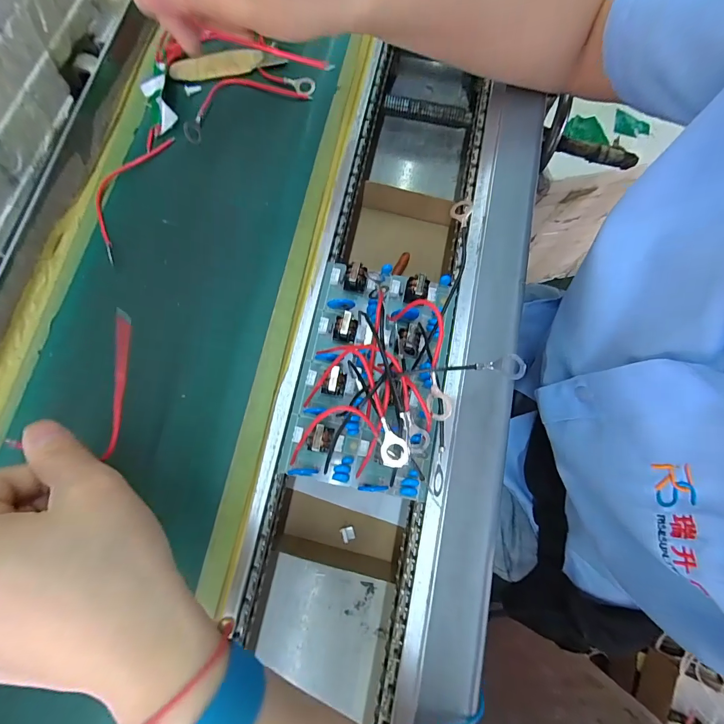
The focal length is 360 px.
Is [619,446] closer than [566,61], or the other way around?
[619,446]

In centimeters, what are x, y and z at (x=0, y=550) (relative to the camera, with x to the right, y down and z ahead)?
(-13.0, 6.8, 13.0)

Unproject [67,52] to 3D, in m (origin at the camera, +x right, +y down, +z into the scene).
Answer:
(-0.308, -0.325, 0.380)

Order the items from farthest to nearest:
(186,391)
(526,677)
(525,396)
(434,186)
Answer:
(526,677) > (434,186) > (525,396) > (186,391)

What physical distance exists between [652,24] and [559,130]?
148mm

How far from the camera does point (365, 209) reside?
1.329 ft

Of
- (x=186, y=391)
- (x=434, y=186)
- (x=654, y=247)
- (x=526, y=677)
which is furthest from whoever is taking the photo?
(x=526, y=677)

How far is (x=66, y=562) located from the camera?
0.443 ft

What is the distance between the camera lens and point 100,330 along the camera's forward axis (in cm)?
25.8

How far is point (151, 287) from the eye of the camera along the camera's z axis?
0.874 feet

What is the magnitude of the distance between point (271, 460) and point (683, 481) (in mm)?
232

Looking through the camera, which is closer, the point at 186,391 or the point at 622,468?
the point at 622,468

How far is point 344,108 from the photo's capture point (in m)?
0.30

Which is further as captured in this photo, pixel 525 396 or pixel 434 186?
pixel 434 186

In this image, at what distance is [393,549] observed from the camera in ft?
1.07

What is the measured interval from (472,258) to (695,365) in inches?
6.03

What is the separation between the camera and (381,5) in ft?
0.69

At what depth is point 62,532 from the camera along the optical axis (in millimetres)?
140

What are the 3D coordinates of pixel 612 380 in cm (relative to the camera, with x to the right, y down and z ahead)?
(15.2, 1.1, 21.9)

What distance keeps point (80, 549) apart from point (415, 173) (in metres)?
0.44

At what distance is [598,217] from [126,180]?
2.762ft

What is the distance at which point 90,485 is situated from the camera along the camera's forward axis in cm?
15.4

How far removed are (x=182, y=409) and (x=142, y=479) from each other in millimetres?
51
